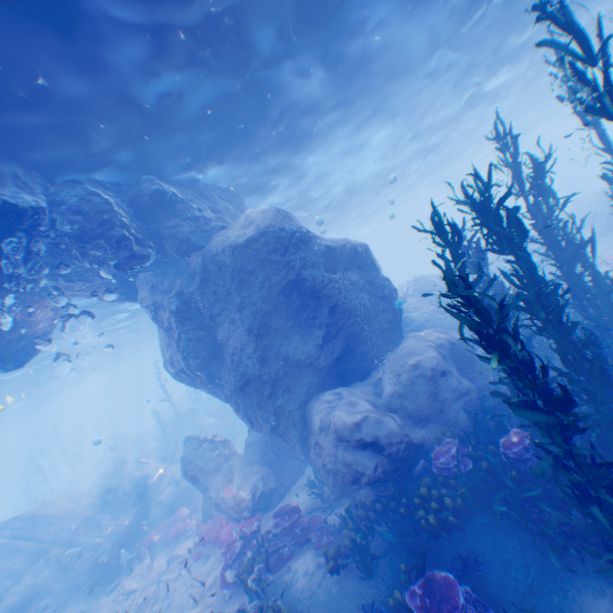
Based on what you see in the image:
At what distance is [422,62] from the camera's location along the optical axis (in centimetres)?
1278

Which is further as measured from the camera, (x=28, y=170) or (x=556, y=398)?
(x=28, y=170)

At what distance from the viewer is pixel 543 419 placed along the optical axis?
14.0ft

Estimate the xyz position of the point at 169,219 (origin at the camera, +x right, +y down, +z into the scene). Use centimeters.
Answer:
(-481, -304, 1073)

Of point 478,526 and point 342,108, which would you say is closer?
point 478,526

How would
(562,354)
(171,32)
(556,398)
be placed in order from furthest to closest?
(171,32) > (562,354) > (556,398)

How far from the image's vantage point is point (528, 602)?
17.5 feet

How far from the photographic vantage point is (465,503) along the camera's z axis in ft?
24.1

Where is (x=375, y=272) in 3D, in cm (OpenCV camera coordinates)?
(270, -132, 1191)

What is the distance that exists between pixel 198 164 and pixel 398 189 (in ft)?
92.2

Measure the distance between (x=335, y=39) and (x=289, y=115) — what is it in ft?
9.41

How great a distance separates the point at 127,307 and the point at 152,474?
12080 mm

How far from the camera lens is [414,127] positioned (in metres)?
19.2

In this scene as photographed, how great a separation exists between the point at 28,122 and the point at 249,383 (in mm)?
8793

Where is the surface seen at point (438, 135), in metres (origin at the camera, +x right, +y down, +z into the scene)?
(9.98, -12.95, 23.22)

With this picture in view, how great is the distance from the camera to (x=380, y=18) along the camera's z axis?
9312 millimetres

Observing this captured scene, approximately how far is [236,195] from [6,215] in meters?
8.75

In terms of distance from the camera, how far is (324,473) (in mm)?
10062

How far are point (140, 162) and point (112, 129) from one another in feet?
5.41

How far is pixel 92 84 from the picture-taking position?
6.78 m

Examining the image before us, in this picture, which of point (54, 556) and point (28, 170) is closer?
point (28, 170)

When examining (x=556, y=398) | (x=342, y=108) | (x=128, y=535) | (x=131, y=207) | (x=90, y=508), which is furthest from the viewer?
(x=90, y=508)

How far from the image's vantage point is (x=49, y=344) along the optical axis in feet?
72.2
